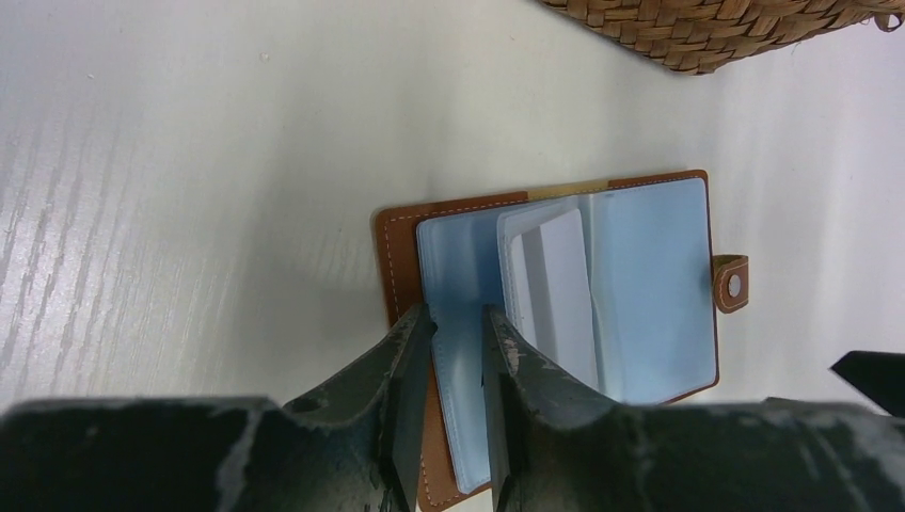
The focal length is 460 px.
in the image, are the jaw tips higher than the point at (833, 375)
yes

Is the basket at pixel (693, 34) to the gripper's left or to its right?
right

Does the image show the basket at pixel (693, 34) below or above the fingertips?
above

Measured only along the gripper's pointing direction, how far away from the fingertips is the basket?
9.6 centimetres

